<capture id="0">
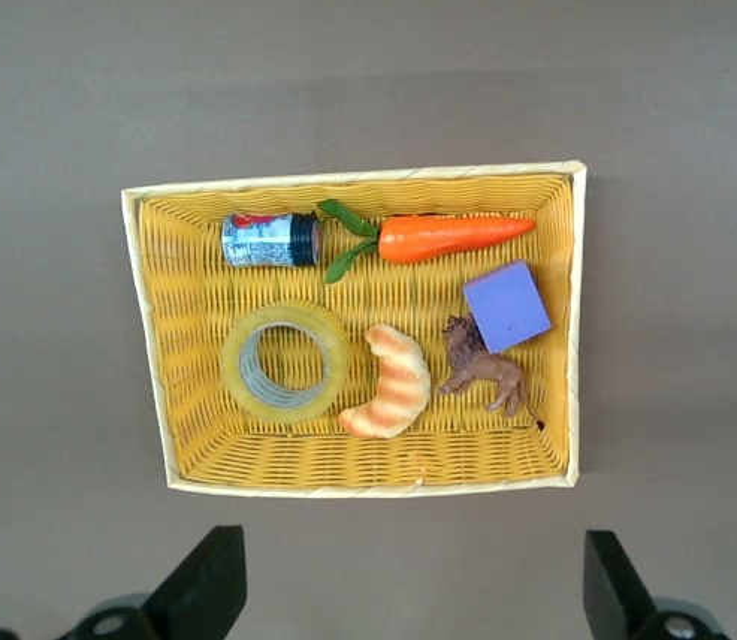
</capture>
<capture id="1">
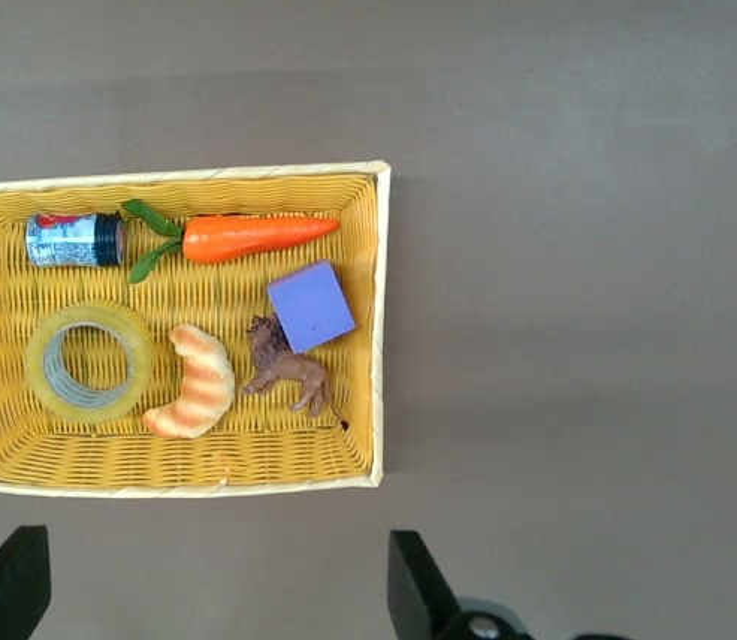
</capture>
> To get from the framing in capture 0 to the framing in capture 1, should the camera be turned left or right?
right
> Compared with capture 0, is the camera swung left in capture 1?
no
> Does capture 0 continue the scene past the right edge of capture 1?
no
